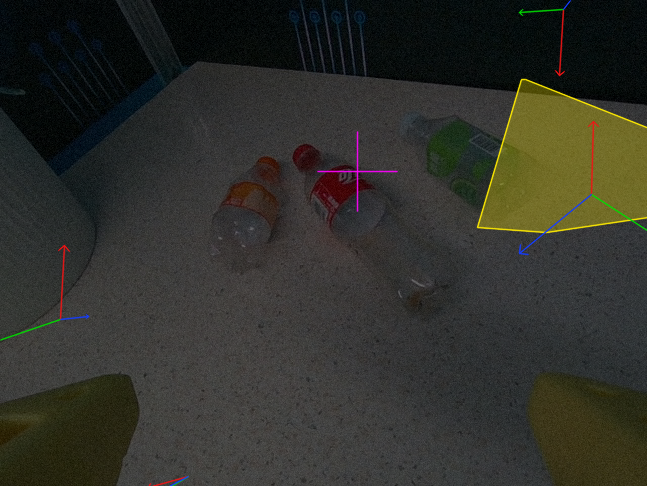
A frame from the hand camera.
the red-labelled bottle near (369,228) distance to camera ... 36.9 centimeters
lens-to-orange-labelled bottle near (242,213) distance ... 38.9 centimeters
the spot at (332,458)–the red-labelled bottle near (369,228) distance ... 19.3 centimeters
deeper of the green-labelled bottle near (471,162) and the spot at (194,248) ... the spot at (194,248)
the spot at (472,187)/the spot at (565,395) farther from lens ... the spot at (472,187)
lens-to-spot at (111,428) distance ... 8.4 centimeters
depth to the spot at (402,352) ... 32.8 centimeters
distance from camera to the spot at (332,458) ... 28.9 centimeters
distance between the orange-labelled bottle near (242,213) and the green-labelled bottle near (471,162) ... 22.4 centimeters
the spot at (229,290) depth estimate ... 40.2 centimeters
